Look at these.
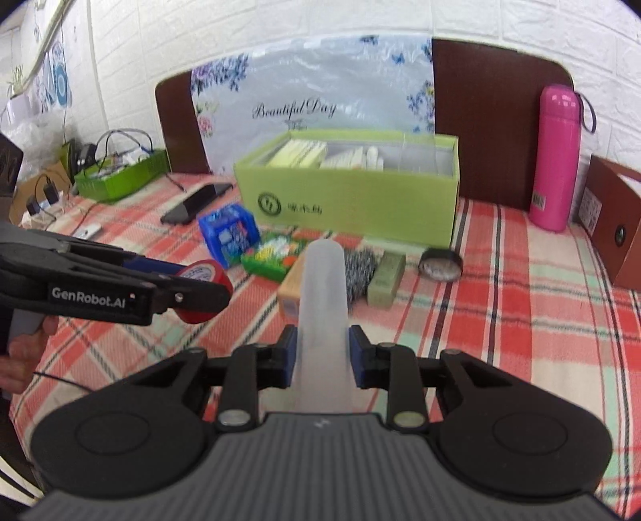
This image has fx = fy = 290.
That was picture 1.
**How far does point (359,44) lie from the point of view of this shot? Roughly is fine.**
356 mm

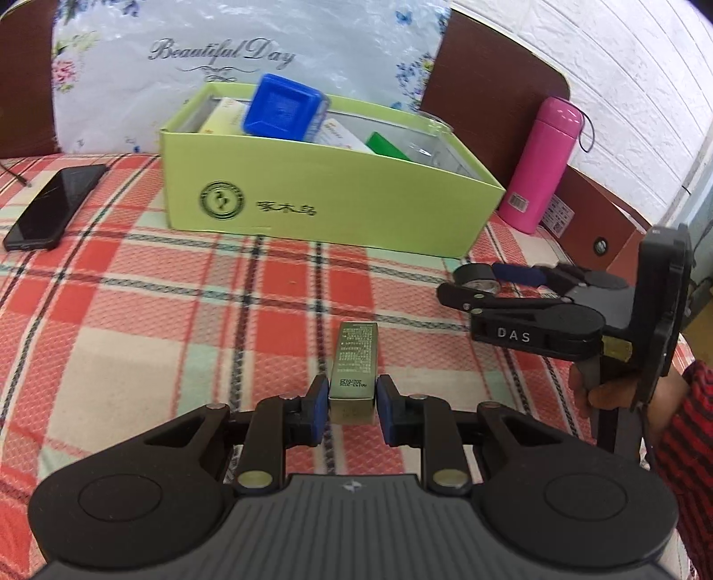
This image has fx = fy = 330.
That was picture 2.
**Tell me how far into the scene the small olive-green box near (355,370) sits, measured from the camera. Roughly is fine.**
147 mm

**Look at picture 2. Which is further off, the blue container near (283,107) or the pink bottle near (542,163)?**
the pink bottle

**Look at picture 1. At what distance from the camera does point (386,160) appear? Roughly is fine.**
433 mm

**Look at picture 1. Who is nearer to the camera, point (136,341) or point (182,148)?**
point (136,341)

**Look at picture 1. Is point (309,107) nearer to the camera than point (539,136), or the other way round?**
point (539,136)

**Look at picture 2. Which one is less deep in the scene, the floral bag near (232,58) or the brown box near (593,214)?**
the floral bag

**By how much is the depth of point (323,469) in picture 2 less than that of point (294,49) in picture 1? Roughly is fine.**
244 mm

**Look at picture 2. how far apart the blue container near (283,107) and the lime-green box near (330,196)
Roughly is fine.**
83 mm

